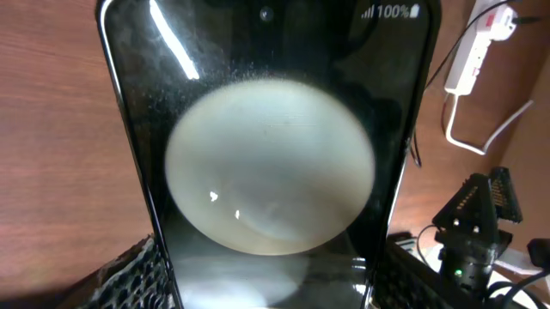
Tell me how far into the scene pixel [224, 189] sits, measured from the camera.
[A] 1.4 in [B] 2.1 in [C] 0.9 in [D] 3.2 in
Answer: D
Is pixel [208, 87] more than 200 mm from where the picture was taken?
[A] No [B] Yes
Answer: A
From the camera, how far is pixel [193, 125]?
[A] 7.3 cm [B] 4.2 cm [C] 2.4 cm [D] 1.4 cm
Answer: A
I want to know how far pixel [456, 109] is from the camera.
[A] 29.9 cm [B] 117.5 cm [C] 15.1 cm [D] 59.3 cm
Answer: D
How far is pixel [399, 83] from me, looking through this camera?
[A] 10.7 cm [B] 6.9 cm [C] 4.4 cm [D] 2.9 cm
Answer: B
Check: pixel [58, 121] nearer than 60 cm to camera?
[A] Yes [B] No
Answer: A
